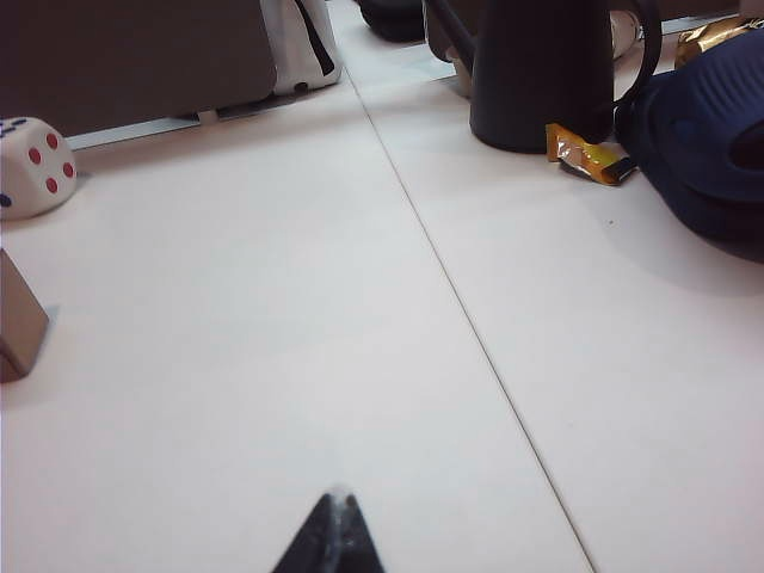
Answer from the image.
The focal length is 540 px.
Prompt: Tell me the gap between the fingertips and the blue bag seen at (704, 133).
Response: Something like 0.371 meters.

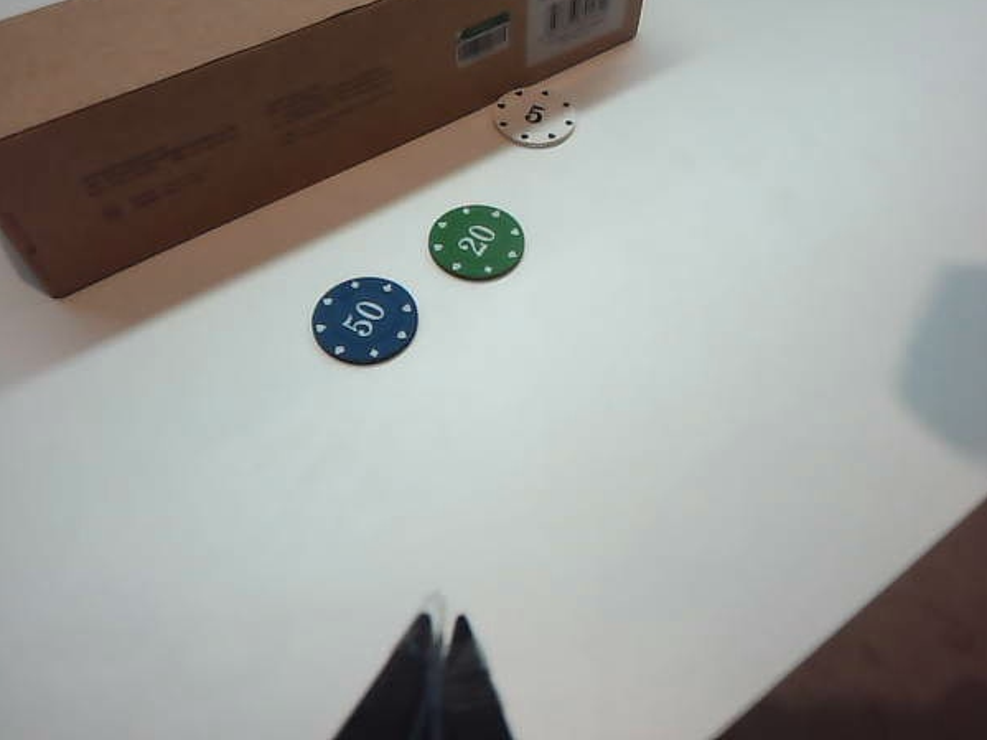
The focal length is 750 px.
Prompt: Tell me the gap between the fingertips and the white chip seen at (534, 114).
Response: Something like 0.286 meters.

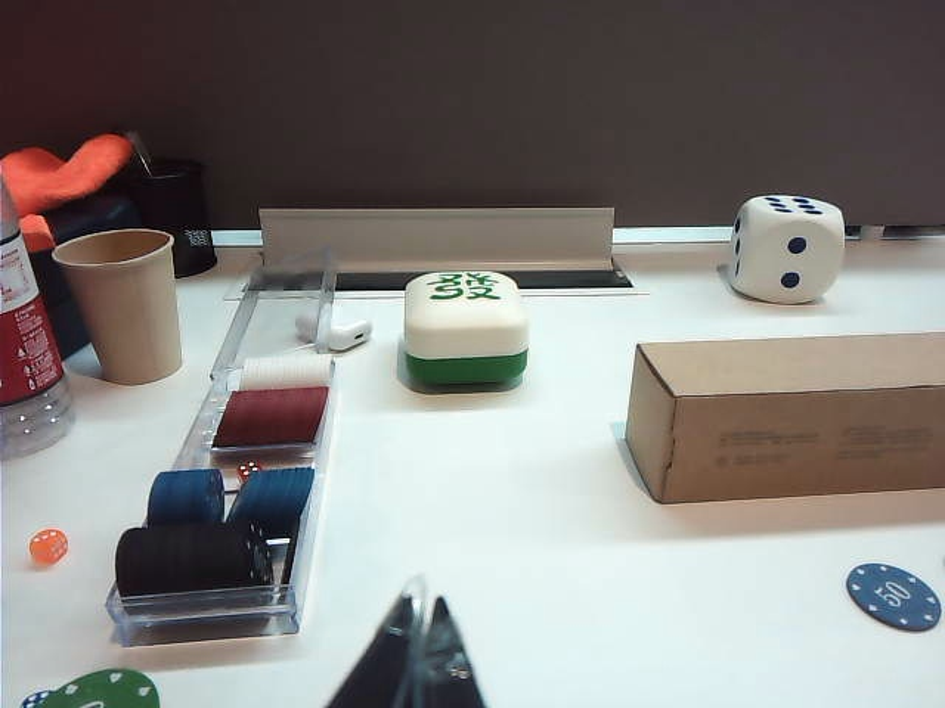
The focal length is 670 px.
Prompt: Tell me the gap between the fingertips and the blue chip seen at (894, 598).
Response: Something like 0.297 meters.

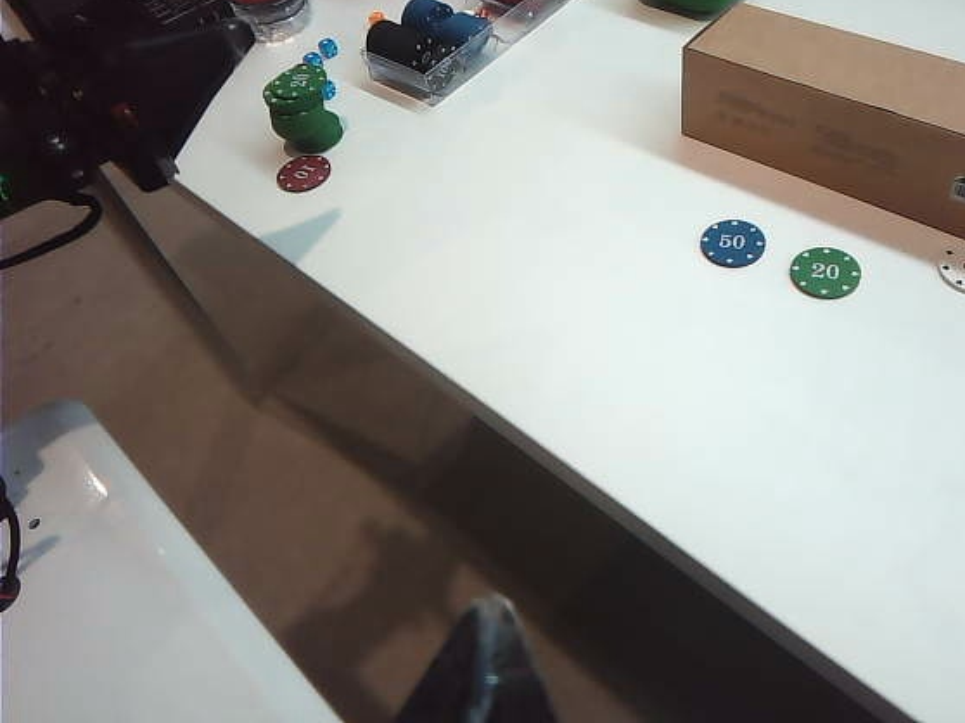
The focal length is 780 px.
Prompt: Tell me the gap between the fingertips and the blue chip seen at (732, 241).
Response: Something like 0.405 meters.

